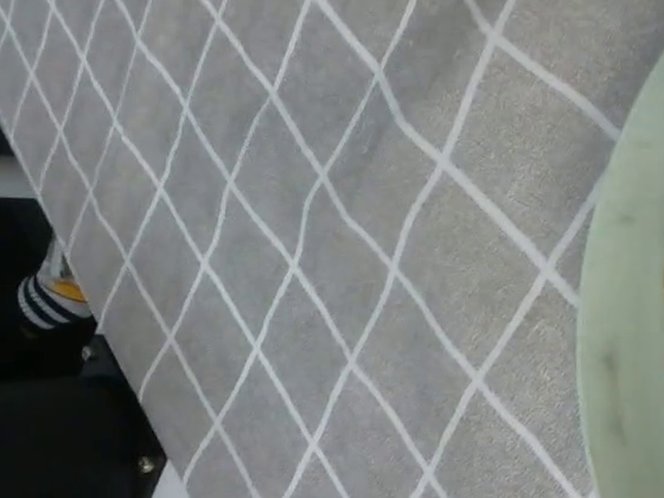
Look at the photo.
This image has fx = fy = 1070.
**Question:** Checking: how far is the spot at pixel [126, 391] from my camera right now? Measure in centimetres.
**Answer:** Approximately 48.1 centimetres

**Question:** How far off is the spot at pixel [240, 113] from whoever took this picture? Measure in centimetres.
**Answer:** Approximately 41.4 centimetres

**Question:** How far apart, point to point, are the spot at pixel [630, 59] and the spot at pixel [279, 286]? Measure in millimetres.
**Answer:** Approximately 173 millimetres

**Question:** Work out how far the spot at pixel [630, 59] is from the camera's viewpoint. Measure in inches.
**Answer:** Approximately 10.0 inches

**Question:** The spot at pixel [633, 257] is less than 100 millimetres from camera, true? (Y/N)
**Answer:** N

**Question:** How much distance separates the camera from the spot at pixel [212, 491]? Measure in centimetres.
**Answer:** Approximately 42.8 centimetres

